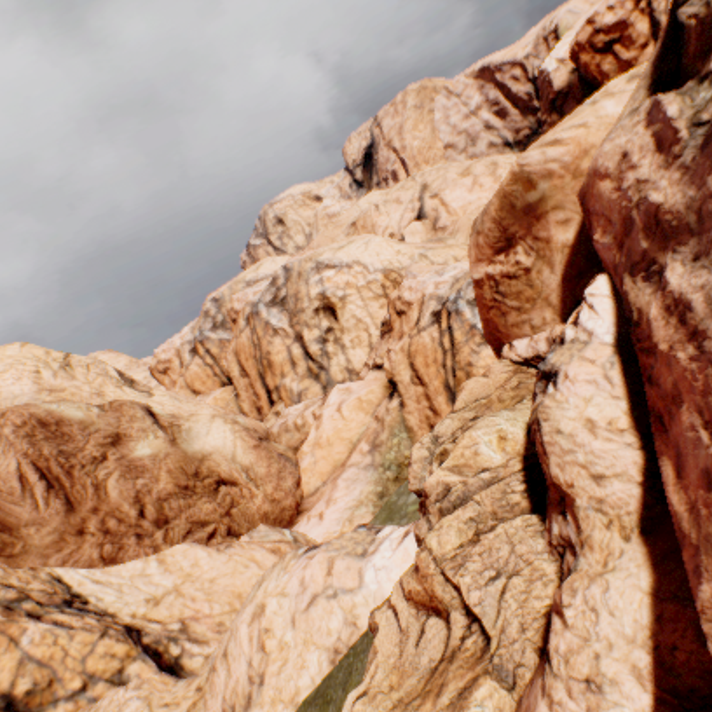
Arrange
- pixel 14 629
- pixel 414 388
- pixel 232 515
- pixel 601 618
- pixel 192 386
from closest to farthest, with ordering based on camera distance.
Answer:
pixel 601 618
pixel 14 629
pixel 232 515
pixel 414 388
pixel 192 386

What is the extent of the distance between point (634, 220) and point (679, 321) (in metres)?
1.61

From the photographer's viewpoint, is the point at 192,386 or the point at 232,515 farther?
the point at 192,386

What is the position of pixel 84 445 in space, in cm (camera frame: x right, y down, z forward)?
(-1103, 370, 2407)

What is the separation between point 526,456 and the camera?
7.27 m

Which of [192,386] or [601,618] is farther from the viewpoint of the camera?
[192,386]

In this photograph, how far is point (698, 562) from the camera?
12.9ft

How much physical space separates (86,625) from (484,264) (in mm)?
16195

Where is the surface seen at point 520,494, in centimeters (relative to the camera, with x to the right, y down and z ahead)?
(216, 180, 708)

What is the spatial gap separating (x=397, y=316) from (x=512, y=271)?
23799 millimetres

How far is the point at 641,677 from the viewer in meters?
4.62

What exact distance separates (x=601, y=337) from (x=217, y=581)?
66.1 feet

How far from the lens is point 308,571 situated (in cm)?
1281

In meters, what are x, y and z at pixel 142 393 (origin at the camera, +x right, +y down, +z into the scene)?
(-12.94, 2.30, 35.63)

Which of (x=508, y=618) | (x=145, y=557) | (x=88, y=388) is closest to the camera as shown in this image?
(x=508, y=618)

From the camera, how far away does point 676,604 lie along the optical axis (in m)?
4.56

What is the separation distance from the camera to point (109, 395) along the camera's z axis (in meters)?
34.0

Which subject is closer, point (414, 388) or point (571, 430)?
point (571, 430)

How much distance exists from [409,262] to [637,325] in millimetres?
41745

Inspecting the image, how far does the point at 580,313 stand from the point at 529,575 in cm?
315

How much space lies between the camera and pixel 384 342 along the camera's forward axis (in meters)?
35.4

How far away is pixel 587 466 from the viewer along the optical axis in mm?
5564

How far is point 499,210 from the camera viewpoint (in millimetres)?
8466
